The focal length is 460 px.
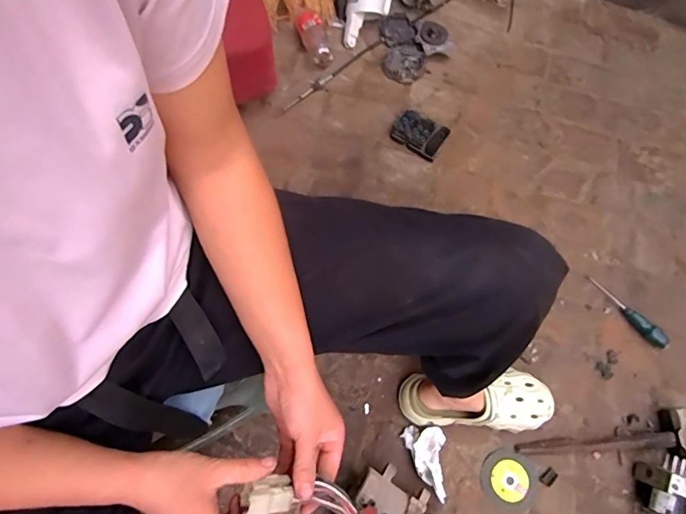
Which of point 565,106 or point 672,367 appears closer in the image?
point 672,367

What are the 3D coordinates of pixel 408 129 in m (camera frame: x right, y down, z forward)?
(0.150, -0.294, 1.064)

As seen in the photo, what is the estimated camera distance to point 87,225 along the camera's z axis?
10.56 inches

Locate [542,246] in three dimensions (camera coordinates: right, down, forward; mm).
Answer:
(198, -10, 459)

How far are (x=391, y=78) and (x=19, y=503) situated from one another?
1.104m

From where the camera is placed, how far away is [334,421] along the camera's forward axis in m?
0.466

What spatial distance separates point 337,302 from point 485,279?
0.145 m

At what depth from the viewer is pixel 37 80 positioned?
19.9 centimetres

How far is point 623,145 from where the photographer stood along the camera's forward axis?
1.128m

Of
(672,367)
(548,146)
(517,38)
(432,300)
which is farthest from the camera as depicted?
(517,38)

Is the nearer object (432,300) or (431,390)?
(432,300)

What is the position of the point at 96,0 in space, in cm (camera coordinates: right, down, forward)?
(-10.5, -10.9, 19.7)

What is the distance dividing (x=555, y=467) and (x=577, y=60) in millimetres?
1039

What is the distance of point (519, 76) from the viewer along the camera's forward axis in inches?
47.84

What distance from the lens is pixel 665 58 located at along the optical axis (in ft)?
4.158

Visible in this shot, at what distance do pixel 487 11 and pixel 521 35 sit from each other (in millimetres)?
120

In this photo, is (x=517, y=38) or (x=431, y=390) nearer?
(x=431, y=390)

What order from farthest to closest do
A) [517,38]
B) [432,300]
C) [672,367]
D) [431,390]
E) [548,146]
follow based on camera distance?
[517,38], [548,146], [672,367], [431,390], [432,300]

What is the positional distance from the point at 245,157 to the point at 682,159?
117.2cm

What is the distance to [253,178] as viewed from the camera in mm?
415

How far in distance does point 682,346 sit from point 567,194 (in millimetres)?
390

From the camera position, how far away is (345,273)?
18.35 inches

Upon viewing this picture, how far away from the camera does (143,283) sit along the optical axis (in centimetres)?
35.4
